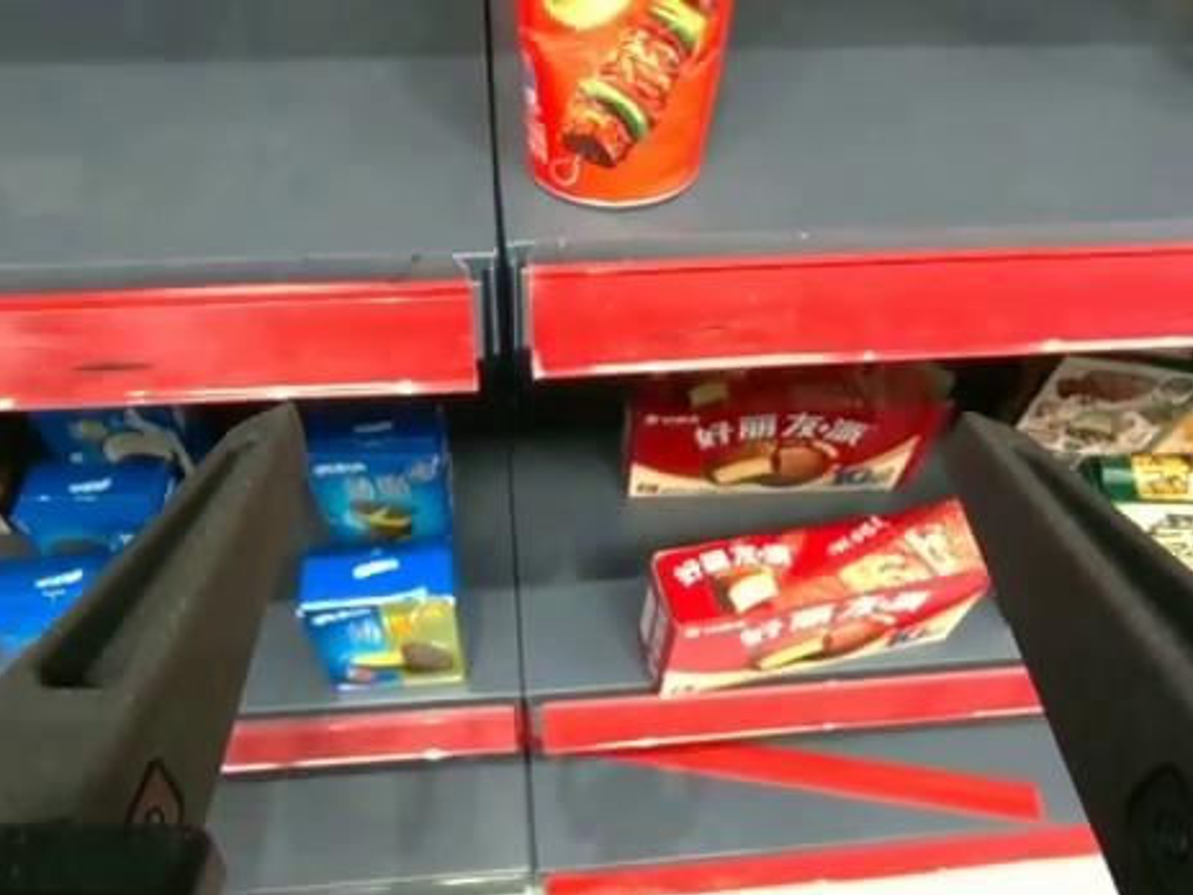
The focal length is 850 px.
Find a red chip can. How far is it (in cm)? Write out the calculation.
Position in the image: (623, 55)
Opposite edges: (525, 104), (710, 104)
Size in pixels = 710 - 525 = 185 px
Actual size ~ 6.4 cm
Depth = focal length * actual size / size in pixels = 850 * 6.4 / 185 = 29.4 cm
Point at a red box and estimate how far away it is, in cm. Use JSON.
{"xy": [772, 603], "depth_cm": 54.9}
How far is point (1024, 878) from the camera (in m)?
0.946
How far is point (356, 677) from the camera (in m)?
0.591
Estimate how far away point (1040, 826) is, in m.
0.903
